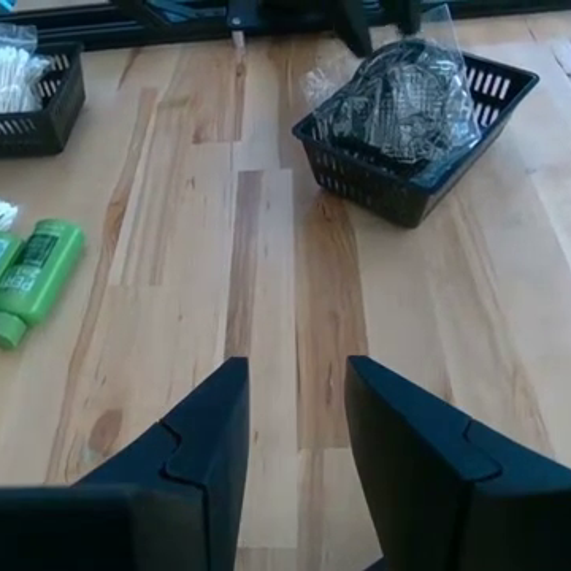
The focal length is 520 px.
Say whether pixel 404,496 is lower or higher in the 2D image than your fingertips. In the 2D image, pixel 404,496 appears lower than the fingertips.
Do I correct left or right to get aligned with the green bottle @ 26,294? For the green bottle @ 26,294, it's left.
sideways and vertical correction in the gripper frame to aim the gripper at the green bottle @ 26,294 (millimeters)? Shift 160 millimeters to the left and 66 millimeters down.
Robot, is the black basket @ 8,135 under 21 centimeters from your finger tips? no
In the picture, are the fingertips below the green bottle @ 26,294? Yes.
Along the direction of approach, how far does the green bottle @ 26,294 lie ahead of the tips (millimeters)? Something like 213 millimeters.
